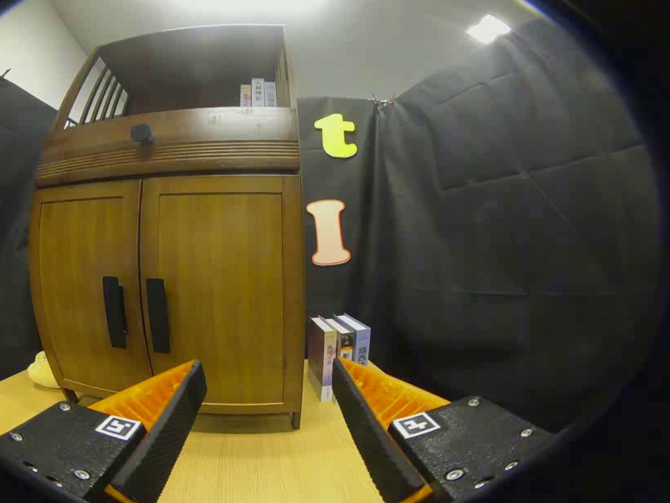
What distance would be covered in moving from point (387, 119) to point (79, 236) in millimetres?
1338

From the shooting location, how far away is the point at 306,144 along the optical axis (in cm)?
123.0

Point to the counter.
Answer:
[267, 468]

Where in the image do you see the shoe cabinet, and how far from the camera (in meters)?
(169, 271), 0.368 meters

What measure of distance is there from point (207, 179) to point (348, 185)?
948mm

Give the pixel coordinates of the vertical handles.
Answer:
[157, 316]

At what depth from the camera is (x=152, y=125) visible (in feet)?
1.151

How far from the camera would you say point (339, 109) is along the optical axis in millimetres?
1276

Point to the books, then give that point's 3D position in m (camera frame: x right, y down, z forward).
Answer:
(343, 349), at (0.030, 0.267, 0.607)

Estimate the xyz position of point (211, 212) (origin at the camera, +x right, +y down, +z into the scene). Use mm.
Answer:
(-198, -72, 391)

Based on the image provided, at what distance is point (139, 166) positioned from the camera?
0.342 m

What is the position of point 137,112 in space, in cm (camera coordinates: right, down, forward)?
(-64.1, -55.8, 59.5)

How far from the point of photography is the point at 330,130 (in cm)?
125.6

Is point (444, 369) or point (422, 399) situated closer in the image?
point (422, 399)

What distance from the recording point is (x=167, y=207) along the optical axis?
365 millimetres

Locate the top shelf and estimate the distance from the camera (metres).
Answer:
(207, 87), 0.664 metres

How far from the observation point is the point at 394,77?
4.369 ft

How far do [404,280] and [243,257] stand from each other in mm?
732

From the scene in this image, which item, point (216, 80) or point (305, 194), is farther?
point (305, 194)

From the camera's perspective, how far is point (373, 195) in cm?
127.0

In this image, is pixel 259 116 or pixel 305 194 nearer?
pixel 259 116

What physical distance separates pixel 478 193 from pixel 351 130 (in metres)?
0.826
